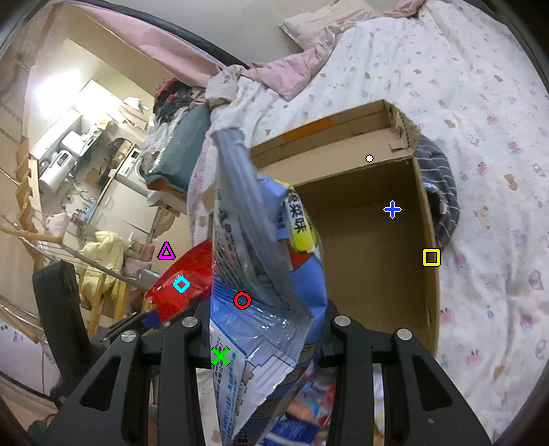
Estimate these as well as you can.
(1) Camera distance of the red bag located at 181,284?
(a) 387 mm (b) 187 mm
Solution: (b) 187 mm
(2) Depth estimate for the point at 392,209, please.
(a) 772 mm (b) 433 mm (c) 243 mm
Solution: (c) 243 mm
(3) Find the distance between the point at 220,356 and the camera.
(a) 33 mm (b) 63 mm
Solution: (b) 63 mm
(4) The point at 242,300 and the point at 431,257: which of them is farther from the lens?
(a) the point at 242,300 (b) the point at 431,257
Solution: (b) the point at 431,257
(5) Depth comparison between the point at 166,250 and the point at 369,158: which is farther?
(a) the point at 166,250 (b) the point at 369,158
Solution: (a) the point at 166,250
